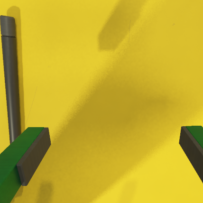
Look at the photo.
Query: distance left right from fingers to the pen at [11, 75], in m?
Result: 0.084 m left
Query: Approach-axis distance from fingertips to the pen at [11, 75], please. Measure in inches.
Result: 2.0 in
